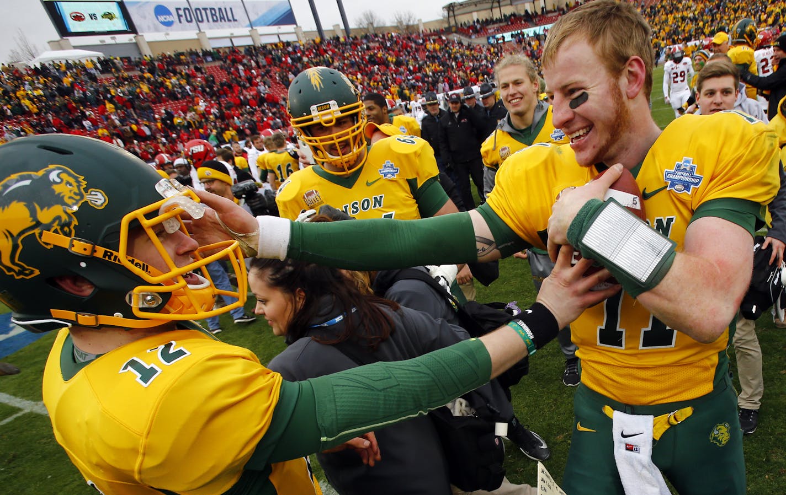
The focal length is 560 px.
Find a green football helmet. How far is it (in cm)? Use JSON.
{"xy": [323, 116], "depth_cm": 171.3}
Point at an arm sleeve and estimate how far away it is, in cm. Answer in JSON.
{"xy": [384, 242], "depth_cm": 103.0}
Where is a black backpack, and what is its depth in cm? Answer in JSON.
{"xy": [472, 317], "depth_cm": 140.7}
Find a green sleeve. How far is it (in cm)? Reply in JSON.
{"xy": [368, 400], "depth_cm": 80.8}
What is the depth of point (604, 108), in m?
0.929
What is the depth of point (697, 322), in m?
0.799
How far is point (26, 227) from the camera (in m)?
0.782
